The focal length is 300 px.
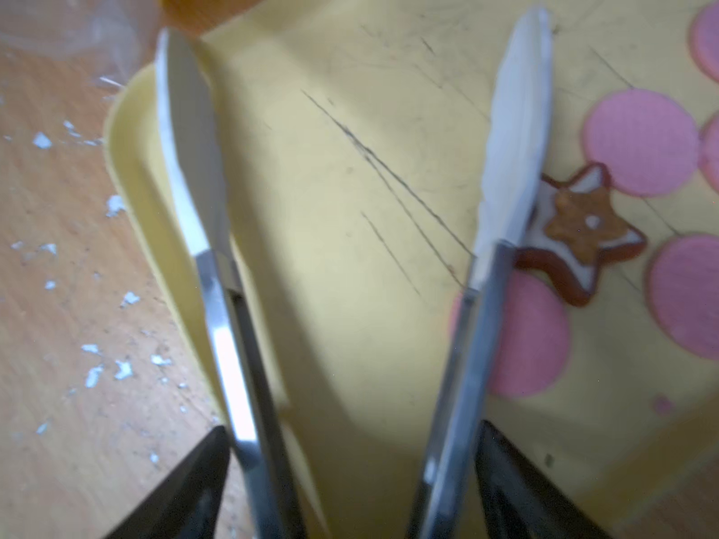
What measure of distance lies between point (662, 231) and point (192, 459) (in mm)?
176

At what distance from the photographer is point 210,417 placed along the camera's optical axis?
0.109 meters

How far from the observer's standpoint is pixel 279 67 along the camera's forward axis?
0.135 meters

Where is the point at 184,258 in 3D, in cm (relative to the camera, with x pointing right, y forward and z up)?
(-7.1, 11.9, 0.4)

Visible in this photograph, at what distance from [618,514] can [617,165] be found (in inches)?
4.58

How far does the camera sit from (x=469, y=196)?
12.4 centimetres

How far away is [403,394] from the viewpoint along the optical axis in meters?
0.109

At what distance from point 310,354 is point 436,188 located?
0.258ft

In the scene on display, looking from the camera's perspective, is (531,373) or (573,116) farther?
(573,116)

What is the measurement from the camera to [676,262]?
0.119 meters

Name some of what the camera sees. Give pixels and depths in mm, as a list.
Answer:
- pink round cookies (640, 140): 128 mm
- yellow tray (352, 187): 124 mm

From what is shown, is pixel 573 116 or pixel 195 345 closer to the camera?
pixel 195 345

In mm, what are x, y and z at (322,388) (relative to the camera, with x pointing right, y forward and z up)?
(-14, 109, -40)

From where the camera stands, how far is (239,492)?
4.11 inches

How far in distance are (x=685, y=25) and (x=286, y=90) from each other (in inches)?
7.11

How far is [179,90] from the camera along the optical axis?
0.107 metres

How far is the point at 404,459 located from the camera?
105mm
